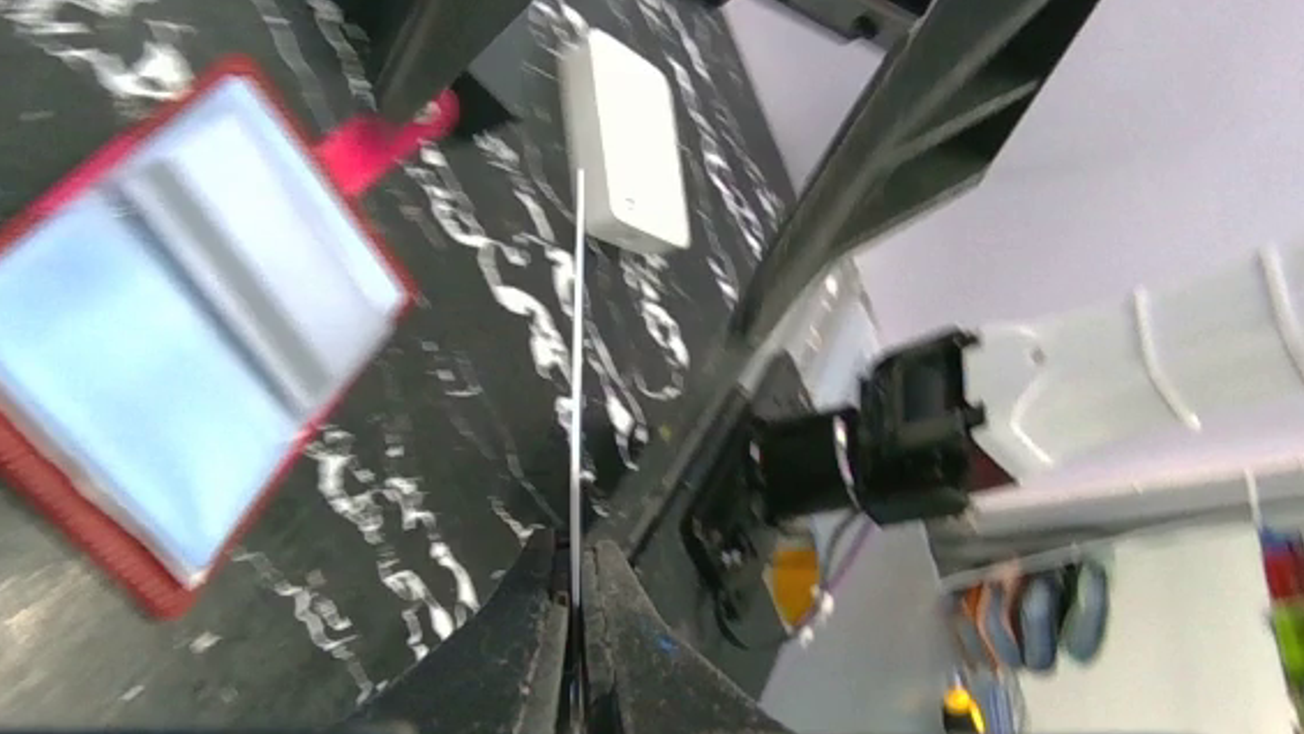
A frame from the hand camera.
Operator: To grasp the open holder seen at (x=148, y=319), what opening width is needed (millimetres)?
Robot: 102 millimetres
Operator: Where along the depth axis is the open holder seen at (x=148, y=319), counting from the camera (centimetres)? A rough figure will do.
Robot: 28 centimetres
